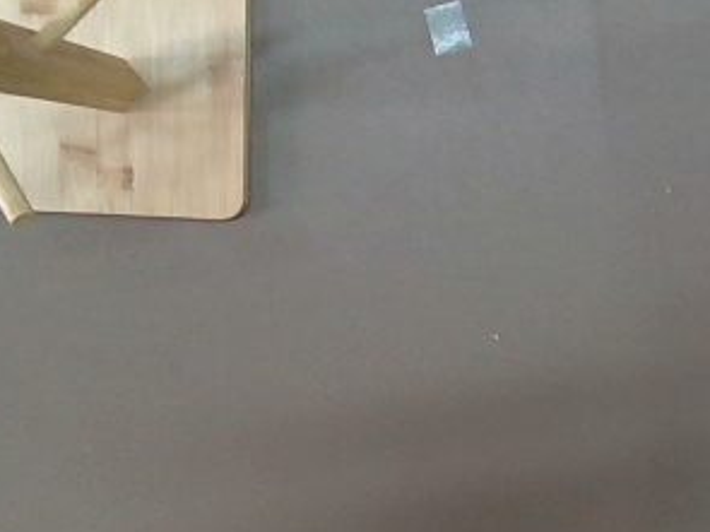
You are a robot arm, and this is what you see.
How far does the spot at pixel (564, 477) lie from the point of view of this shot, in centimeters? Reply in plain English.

The camera sees the spot at pixel (564, 477) at a depth of 61 cm.

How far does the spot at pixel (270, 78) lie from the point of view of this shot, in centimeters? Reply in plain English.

The camera sees the spot at pixel (270, 78) at a depth of 62 cm.

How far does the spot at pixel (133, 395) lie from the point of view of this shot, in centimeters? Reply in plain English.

The camera sees the spot at pixel (133, 395) at a depth of 65 cm.

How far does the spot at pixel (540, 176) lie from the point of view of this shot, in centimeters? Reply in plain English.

The camera sees the spot at pixel (540, 176) at a depth of 59 cm.

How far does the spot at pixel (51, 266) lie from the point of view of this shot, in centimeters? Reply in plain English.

The camera sees the spot at pixel (51, 266) at a depth of 65 cm.

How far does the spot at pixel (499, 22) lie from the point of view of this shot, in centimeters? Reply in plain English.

The camera sees the spot at pixel (499, 22) at a depth of 59 cm.

